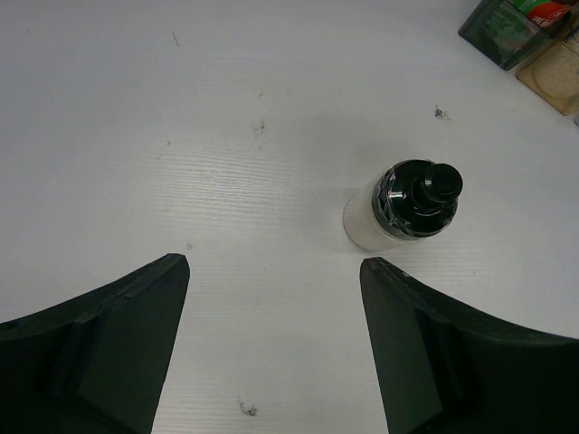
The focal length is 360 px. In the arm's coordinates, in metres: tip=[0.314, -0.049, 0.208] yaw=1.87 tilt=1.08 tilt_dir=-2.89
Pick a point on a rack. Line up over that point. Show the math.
Rack: pixel (498, 32)
Spot straight below the gripper: (261, 279)
Error right in the image ~ 0.238 m
Error up in the image ~ 0.253 m
Image right, in the arm's axes = (cos(yaw), sin(yaw)) = (cos(1.87), sin(1.87)) = (-0.295, 0.956)
Image up, in the arm's axes = (-sin(yaw), cos(yaw)) = (-0.956, -0.295)
Move = error right * image right + error up * image up = 0.238 * (-0.295, 0.956) + 0.253 * (-0.956, -0.295) = (-0.312, 0.153) m
Goal = tip + move = (0.314, -0.049) + (-0.312, 0.153) = (0.002, 0.104) m
Distance to move = sqrt((-0.312)**2 + 0.153**2) = 0.347 m
Lined up to begin with (within 0.02 m)? 0.347 >= 0.02, so no
